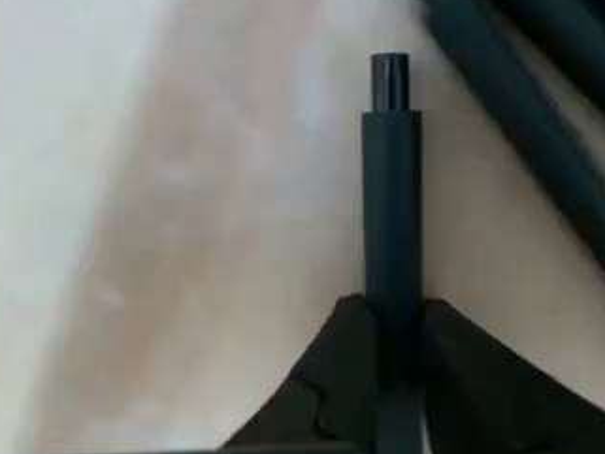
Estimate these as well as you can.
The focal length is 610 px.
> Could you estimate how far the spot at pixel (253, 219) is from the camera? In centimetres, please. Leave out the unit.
10
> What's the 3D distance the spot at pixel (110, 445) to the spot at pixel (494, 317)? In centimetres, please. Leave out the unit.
7
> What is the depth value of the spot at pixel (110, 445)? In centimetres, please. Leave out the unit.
12
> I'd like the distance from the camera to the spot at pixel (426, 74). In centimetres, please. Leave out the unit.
9
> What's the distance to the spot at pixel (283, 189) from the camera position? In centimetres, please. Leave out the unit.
10
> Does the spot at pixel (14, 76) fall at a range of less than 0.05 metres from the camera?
No.
